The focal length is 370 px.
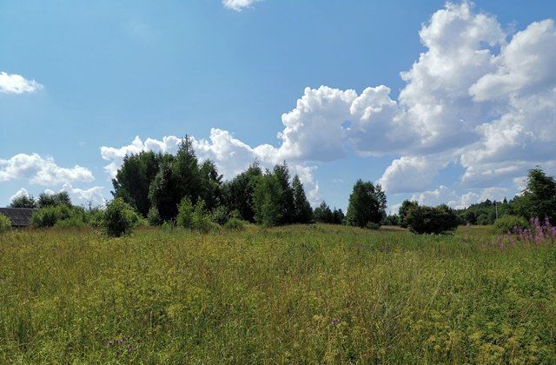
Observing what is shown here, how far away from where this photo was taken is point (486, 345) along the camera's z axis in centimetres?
374

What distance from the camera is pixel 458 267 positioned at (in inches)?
314

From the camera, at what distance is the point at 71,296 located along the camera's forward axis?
534cm

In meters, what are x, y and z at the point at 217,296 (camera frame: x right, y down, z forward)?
(-0.90, 1.70, 5.50)

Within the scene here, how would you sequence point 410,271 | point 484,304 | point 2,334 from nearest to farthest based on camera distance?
point 2,334, point 484,304, point 410,271

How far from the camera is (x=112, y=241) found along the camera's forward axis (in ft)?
36.4

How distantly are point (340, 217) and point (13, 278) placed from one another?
211ft

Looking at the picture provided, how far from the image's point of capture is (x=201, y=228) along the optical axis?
21.1 meters

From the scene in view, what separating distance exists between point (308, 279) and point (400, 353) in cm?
266

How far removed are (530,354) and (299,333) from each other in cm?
259

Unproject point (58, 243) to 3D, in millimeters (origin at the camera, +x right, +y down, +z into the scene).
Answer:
(-6373, 1779, 10742)

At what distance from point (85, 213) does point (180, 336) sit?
33.9 meters

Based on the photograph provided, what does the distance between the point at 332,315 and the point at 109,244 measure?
7.39 metres

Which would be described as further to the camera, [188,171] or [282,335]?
[188,171]

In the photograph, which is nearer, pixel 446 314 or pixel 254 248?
pixel 446 314

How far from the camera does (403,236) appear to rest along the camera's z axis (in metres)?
17.2

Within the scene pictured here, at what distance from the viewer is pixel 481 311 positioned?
16.8 feet

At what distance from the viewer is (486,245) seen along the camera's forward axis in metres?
12.3

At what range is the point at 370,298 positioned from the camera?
5.25 meters

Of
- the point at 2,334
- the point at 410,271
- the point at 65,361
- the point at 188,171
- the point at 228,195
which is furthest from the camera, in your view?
the point at 228,195

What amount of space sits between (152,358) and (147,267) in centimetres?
322

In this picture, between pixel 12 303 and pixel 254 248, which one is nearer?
pixel 12 303

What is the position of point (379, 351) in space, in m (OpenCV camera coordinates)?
(1.05, 1.76, 3.85)
